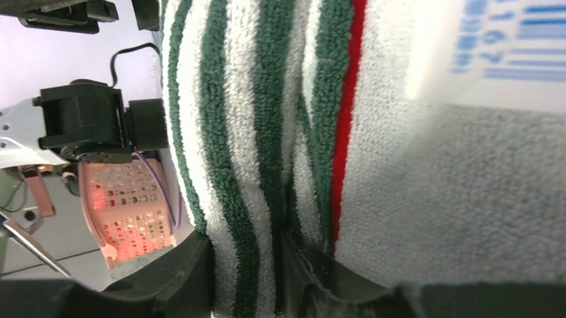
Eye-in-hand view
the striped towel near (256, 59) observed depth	9.3 cm
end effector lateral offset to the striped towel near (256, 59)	Right by 0.3 cm
